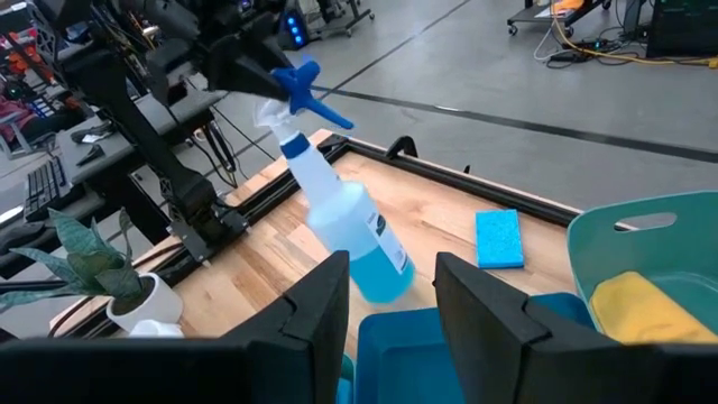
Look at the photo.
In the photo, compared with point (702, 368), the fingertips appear higher.
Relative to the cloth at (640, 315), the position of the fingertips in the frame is higher.
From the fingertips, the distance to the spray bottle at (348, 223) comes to 12.4 in.
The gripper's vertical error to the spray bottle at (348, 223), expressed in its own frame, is 4.5 in down.
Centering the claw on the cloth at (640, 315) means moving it 12.0 in to the right and 8.1 in down.
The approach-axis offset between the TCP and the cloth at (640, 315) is 9.5 in.
